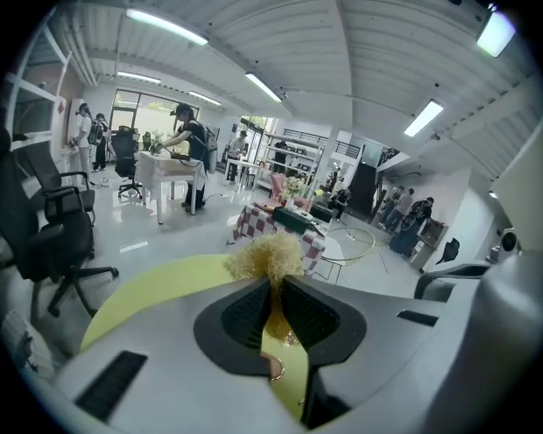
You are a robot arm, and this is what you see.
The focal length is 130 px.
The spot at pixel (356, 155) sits 158.8 inches from the camera.
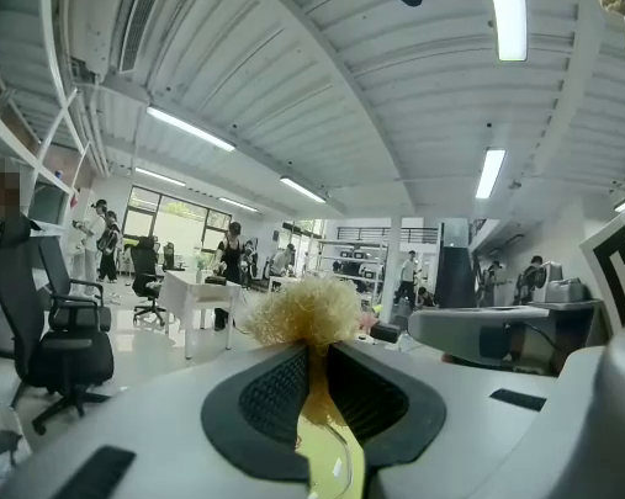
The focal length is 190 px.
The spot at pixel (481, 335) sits 3.8 inches from the camera.
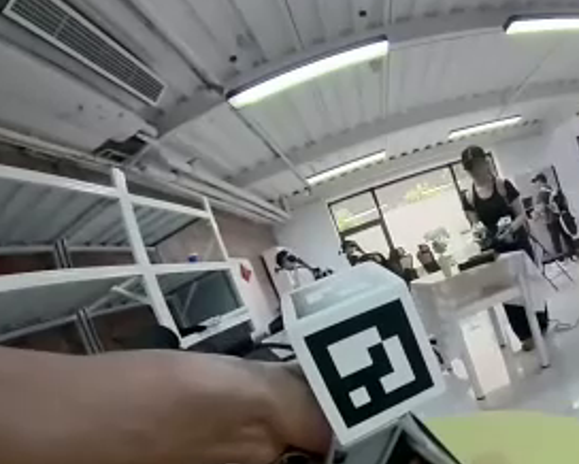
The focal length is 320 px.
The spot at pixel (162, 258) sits 119.6 inches from the camera.
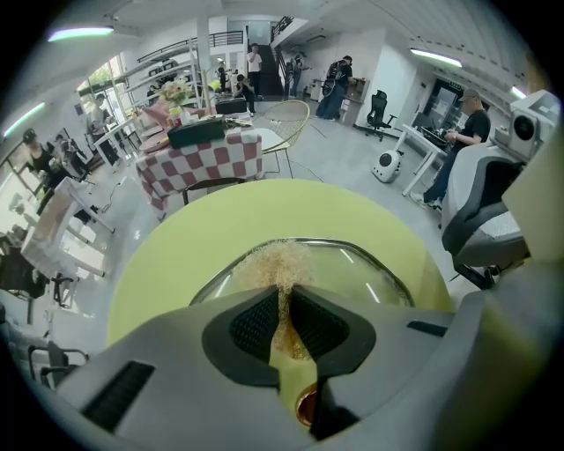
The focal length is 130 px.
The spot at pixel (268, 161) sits 62.7 inches from the camera.
